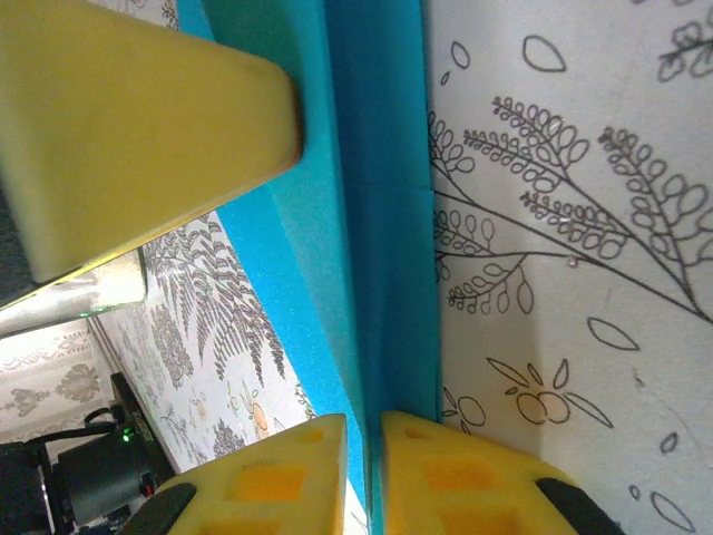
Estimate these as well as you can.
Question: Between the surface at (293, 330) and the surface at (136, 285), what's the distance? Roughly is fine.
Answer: 18 cm

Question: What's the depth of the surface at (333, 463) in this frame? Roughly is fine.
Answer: 7 cm

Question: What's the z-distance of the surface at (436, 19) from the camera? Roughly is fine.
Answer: 7 cm

